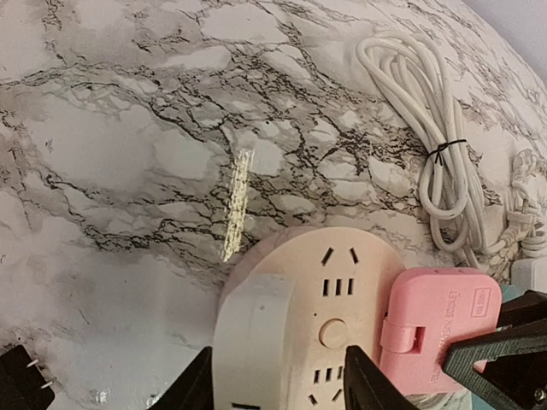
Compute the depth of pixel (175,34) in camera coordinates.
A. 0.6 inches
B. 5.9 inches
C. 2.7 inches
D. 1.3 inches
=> B.
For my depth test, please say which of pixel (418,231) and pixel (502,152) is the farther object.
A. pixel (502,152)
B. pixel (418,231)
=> A.
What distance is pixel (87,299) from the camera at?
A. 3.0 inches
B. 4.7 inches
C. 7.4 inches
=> B.
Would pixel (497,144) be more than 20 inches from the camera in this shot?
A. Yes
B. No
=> B.
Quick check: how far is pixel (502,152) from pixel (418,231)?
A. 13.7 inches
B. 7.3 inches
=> B.
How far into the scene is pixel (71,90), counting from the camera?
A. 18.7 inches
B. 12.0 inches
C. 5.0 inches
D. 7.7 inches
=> C.
